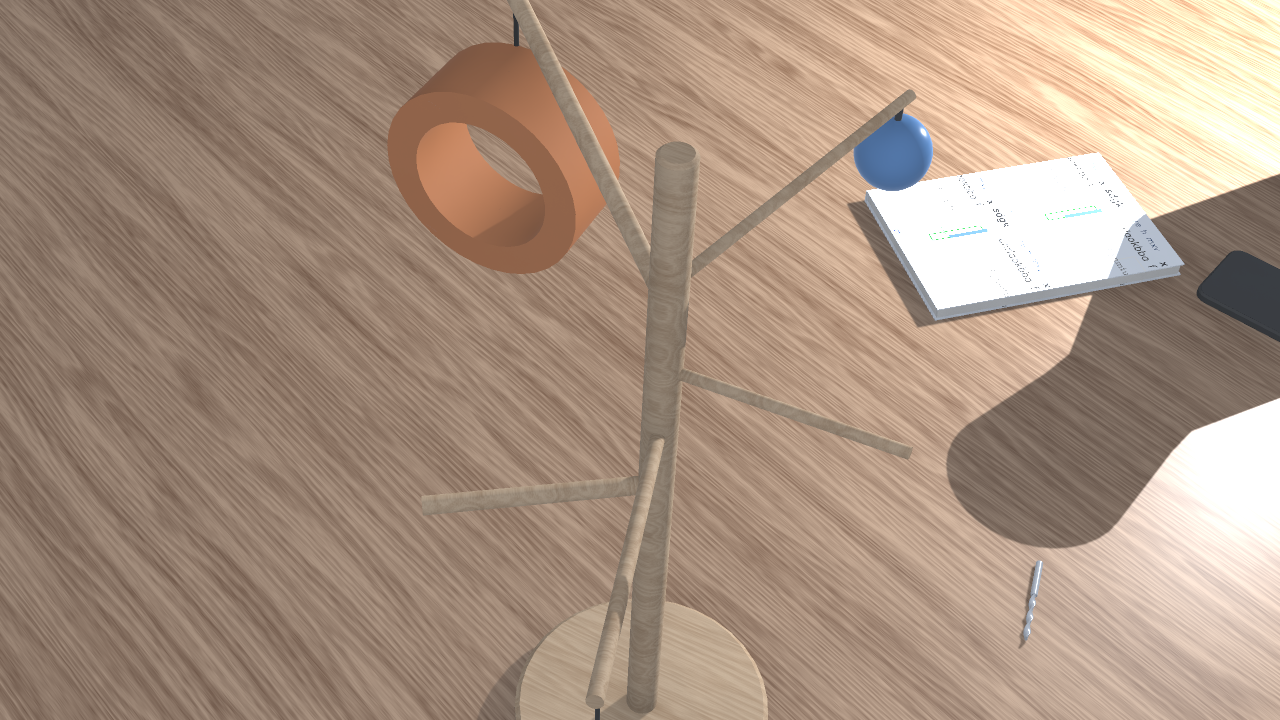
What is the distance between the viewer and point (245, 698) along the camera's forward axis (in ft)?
3.158

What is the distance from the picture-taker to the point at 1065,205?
129.8 cm

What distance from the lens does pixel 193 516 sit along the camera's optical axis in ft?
3.472

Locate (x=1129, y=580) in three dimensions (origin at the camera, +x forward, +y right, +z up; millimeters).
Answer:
(1048, 327, -147)

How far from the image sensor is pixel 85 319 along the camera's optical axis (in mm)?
1184

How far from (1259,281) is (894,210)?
293 mm

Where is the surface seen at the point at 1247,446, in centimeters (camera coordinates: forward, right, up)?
(113.6, 44.0, -6.3)

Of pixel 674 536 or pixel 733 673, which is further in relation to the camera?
pixel 674 536

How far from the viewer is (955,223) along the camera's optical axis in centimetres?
127.8

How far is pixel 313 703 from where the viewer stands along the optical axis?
3.156 ft

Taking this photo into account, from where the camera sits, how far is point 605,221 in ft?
4.208

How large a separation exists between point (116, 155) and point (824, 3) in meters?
0.671

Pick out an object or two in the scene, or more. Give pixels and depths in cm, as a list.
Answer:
- book (1021, 235): 127.0 cm

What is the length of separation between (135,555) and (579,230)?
430 millimetres

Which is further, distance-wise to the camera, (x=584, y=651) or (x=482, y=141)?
(x=482, y=141)

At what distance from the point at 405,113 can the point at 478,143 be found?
1.840ft

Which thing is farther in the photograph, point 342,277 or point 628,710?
point 342,277

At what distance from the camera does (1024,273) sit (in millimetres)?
1239
